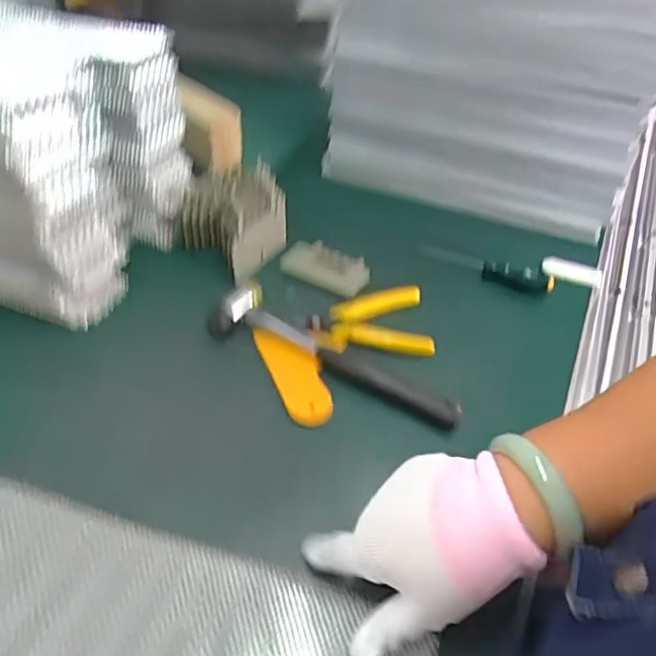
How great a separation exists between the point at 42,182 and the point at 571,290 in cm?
49.1

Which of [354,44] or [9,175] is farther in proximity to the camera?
[354,44]

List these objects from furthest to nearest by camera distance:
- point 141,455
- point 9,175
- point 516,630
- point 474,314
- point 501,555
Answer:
point 474,314 > point 141,455 > point 9,175 > point 516,630 > point 501,555

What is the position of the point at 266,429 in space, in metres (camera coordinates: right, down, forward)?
(-0.057, 0.094, 0.552)

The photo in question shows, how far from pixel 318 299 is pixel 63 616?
0.339 metres

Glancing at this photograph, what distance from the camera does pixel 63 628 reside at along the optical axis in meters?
0.351

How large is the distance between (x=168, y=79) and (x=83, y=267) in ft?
0.620

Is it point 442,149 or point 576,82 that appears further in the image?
point 442,149

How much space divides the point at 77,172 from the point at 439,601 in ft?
1.379

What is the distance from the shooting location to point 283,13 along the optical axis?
912 millimetres

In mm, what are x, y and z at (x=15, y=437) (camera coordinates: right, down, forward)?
(-284, 100, 541)

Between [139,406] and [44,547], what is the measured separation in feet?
0.589

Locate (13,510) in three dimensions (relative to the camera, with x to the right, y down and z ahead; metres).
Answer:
(-0.212, 0.124, 0.399)

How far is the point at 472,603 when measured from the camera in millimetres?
303

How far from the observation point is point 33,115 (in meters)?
0.448

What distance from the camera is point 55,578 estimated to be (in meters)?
0.371

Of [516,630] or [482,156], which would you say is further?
[482,156]

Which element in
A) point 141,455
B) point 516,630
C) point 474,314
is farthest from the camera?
point 474,314

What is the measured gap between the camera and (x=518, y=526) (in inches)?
11.76

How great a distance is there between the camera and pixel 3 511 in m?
0.399

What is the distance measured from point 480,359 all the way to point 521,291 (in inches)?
3.28

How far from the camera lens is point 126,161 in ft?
1.891

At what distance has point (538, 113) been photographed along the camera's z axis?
0.616 metres
